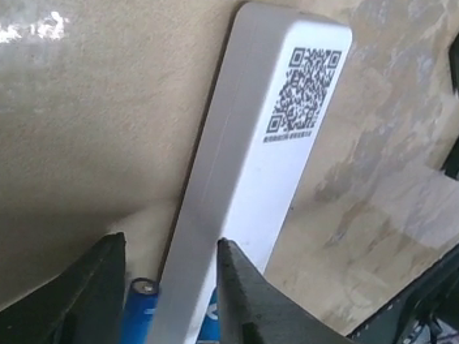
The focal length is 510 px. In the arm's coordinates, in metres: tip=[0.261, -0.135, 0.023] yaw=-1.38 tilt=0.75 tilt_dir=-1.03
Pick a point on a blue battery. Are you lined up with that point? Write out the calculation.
Blue battery: pixel (141, 301)
Going straight down, the gripper lands at: (139, 220)
Error right in the image ≈ -0.007 m
Error up in the image ≈ -0.025 m
Image right, in the arm's axes = (cos(yaw), sin(yaw)) = (cos(-1.38), sin(-1.38)) = (0.190, -0.982)
Image up, in the arm's axes = (-sin(yaw), cos(yaw)) = (0.982, 0.190)
Move = error right · image right + error up · image up = -0.007 · (0.190, -0.982) + (-0.025) · (0.982, 0.190) = (-0.026, 0.002) m
Target = tip + move = (0.261, -0.135) + (-0.026, 0.002) = (0.235, -0.133) m
Length of the move = √((-0.026)² + 0.002²) = 0.026 m
Lined up (within 0.02 m)? 0.026 ≥ 0.02, so no
